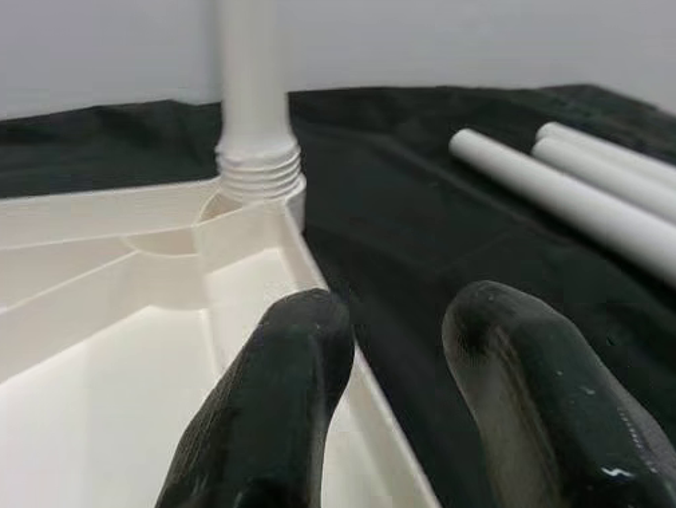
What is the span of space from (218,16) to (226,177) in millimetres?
84

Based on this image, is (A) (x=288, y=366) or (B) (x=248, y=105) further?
(B) (x=248, y=105)

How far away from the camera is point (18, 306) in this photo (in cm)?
24.5

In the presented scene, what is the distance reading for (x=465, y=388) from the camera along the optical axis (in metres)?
0.094

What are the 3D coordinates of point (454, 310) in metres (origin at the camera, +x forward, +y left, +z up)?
(0.095, -0.020, -0.010)

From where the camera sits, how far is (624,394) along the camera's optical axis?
0.209 ft

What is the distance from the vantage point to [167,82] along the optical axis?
1.746 feet

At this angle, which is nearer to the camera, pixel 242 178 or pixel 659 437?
pixel 659 437

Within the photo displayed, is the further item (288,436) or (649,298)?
(649,298)

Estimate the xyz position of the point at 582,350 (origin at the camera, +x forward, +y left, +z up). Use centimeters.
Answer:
(6.9, -3.1, -1.2)

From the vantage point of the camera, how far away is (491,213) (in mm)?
411

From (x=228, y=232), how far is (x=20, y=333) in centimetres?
11.5

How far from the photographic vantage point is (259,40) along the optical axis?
0.285 m

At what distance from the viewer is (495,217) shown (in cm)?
40.4

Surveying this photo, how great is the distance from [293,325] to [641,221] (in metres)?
0.346

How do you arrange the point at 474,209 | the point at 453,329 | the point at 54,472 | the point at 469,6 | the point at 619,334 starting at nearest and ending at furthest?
the point at 453,329, the point at 54,472, the point at 619,334, the point at 474,209, the point at 469,6

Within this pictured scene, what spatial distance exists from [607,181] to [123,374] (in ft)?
1.228

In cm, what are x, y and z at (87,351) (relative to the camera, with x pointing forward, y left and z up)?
(26.9, 12.3, -4.8)

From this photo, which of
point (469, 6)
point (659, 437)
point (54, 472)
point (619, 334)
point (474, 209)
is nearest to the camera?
point (659, 437)

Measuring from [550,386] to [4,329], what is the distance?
0.821 ft

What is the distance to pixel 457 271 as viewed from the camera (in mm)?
338

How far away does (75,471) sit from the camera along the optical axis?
0.695 ft

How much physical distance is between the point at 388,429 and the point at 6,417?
163 millimetres
